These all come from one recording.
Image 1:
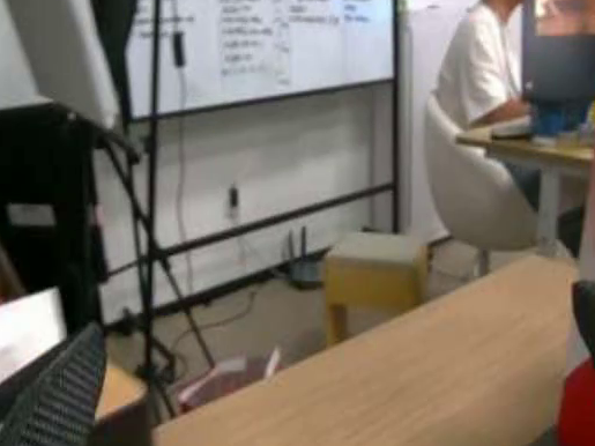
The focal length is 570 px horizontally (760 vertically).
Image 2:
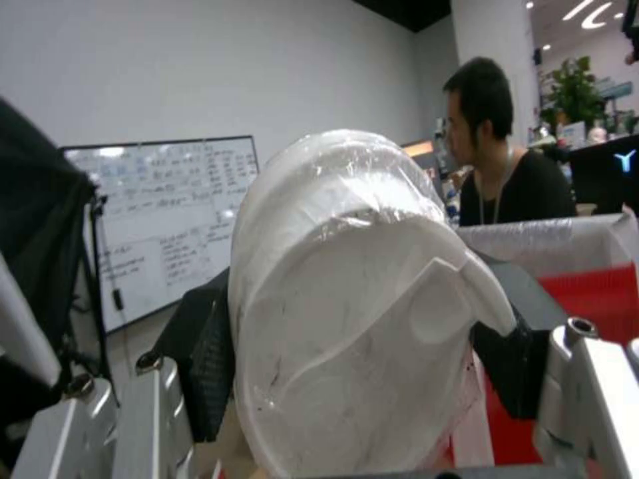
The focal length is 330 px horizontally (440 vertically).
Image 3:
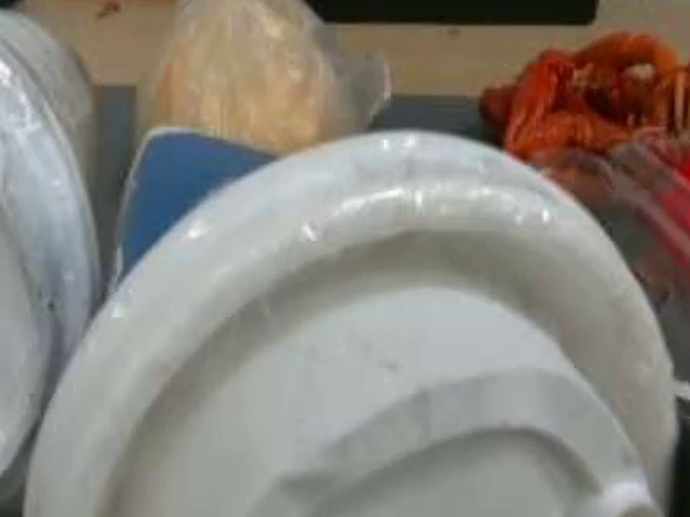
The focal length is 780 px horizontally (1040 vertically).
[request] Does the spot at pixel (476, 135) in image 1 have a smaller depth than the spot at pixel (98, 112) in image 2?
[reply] Yes
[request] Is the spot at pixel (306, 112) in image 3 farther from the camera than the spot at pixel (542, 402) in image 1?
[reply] No
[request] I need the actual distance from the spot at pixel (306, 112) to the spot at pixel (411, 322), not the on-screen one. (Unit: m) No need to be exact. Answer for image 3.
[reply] 0.2m
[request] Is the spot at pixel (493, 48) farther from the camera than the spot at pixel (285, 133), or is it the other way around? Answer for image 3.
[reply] The spot at pixel (493, 48)
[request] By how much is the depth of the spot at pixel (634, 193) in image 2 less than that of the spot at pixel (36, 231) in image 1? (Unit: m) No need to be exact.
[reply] 1.1m
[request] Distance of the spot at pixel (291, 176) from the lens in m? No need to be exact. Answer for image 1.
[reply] 3.1m
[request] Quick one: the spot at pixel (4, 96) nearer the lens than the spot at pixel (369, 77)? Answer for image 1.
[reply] Yes
